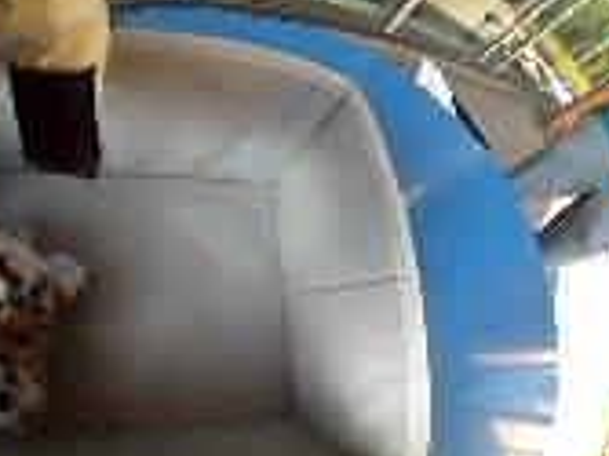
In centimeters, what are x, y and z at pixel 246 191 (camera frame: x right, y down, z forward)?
(-5.6, -3.4, 25.6)

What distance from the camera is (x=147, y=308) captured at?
198 mm

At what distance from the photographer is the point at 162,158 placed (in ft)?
0.67

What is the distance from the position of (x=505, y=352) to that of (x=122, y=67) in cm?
53.9

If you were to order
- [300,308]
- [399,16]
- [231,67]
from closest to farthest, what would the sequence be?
1. [231,67]
2. [300,308]
3. [399,16]

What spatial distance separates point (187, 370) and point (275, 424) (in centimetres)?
7.9

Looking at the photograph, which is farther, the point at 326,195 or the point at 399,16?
the point at 399,16

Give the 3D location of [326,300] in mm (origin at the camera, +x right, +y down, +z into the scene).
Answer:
(14, 47, 174)

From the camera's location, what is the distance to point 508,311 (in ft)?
1.19

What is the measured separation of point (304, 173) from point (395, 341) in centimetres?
13.1

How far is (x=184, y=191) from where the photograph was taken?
0.774 feet

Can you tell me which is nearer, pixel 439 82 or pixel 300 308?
pixel 300 308

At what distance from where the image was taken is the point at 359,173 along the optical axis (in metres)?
0.14

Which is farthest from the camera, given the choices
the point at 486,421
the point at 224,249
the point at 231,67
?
the point at 486,421

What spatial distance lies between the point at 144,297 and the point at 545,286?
660mm

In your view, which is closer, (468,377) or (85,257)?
(85,257)

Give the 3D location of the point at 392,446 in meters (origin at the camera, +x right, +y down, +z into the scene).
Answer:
(0.039, 0.108, 0.109)

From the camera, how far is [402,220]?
0.12 meters

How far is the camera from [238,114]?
0.537ft

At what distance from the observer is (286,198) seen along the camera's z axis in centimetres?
23.0

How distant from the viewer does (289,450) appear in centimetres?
14.8

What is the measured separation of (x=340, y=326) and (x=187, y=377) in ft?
0.43

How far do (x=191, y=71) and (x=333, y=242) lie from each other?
0.418 feet
